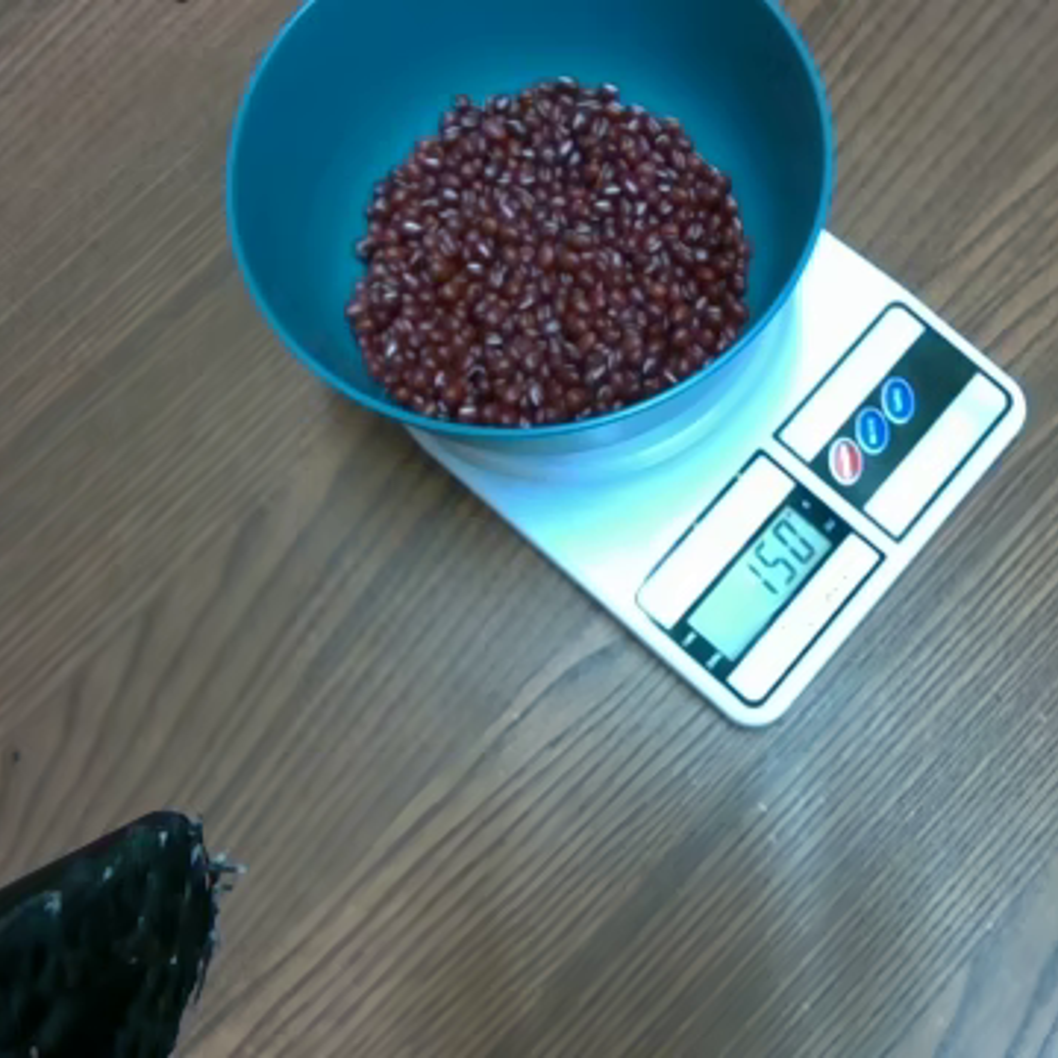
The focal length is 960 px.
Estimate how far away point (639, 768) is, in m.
0.32
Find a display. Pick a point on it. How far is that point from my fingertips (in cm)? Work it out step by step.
Where the fingertips would meet: pixel (666, 870), depth ~ 9.5 cm
Display: pixel (786, 553), depth ~ 31.5 cm
Ahead = object depth - fingertip depth = 31.5 - 9.5 = 22.0 cm
Right of the fingertips ~ 3.7 cm
Down from the fingertips ~ -2.7 cm
Distance = sqrt(ahead**2 + right**2 + down**2) = sqrt(22.0**2 + 3.7**2 + (-2.7)**2) = 22.5 cm
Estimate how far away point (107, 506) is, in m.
0.35
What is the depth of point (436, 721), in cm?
32.3
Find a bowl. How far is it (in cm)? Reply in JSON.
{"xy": [368, 63], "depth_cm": 29.7}
